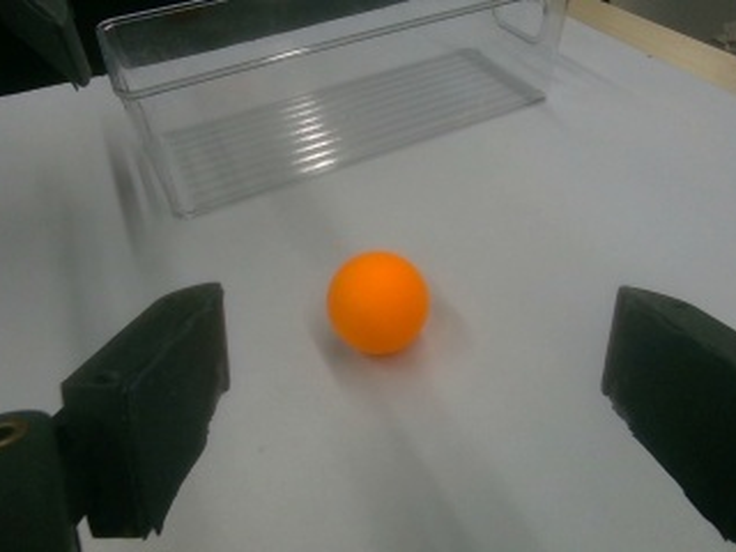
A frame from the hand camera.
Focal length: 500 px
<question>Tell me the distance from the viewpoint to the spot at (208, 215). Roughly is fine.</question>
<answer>27 cm.</answer>
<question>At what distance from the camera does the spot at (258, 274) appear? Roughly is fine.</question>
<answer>24 cm.</answer>
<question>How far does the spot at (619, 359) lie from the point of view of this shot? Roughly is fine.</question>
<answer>9 cm.</answer>
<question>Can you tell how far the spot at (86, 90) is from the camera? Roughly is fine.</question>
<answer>38 cm.</answer>
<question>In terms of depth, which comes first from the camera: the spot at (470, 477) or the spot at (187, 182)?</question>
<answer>The spot at (470, 477).</answer>
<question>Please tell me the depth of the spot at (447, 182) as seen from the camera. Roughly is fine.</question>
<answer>28 cm.</answer>
